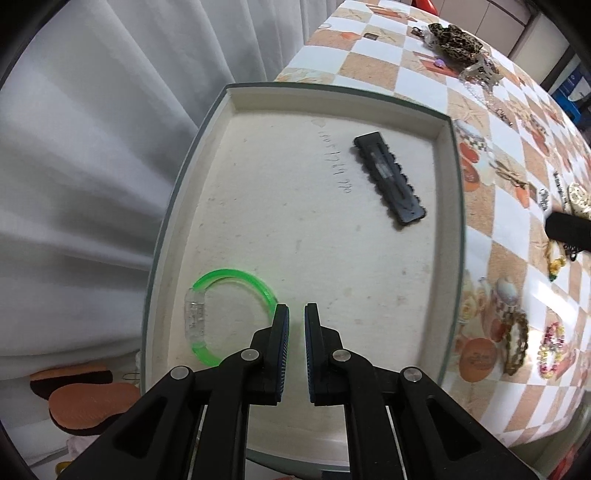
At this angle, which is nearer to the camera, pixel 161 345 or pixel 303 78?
pixel 161 345

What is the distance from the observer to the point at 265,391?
6.3 centimetres

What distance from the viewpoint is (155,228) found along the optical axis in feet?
1.374

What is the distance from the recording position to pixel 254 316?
6.22 inches

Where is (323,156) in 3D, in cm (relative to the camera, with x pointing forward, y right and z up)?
(17.7, 2.1, 8.0)

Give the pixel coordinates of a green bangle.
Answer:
[229,275]

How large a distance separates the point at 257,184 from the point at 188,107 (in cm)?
38.2

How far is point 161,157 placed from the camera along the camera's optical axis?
0.410m

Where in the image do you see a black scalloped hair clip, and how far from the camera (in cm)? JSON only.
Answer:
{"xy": [388, 177], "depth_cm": 16.2}

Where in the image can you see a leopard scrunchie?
(456, 39)

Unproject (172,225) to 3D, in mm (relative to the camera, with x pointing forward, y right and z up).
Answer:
(155, -95, 21)

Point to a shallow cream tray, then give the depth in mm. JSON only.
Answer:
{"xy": [449, 177], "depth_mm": 150}

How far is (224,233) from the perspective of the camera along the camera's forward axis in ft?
0.572

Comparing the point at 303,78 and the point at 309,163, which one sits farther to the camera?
the point at 303,78

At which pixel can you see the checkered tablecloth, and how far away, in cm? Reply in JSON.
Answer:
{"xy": [477, 236], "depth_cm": 15.9}

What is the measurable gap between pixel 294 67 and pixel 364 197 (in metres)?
0.189

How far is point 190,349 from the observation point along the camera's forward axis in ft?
0.531

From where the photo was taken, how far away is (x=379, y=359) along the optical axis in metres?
0.147

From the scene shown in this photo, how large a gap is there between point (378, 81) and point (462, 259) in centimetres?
21.1

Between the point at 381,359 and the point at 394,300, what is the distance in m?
0.046

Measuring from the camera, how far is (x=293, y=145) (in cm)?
18.2
